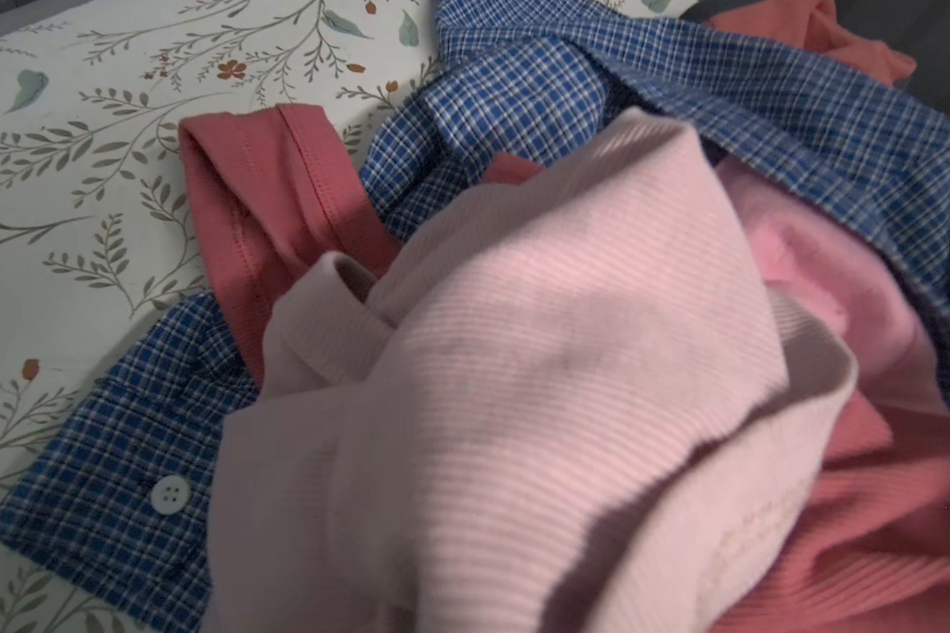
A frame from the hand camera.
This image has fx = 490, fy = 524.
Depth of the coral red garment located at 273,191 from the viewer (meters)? It's roughly 0.195 m from the lens.
